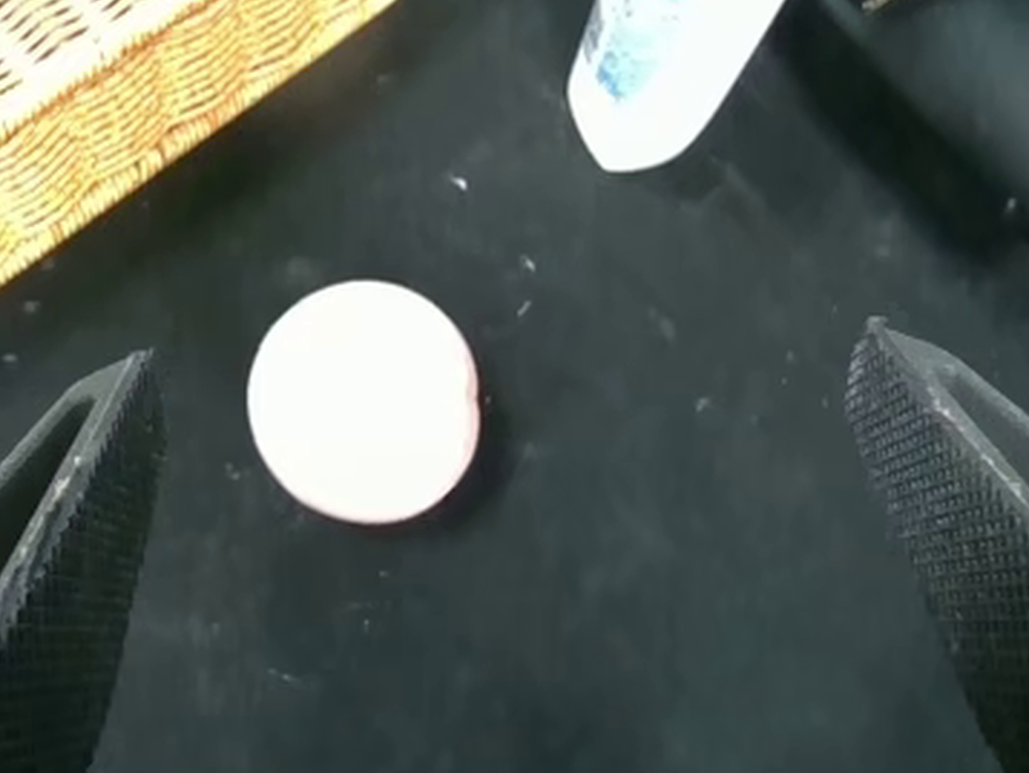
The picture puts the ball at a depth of 26 centimeters.
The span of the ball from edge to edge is 7 centimeters.
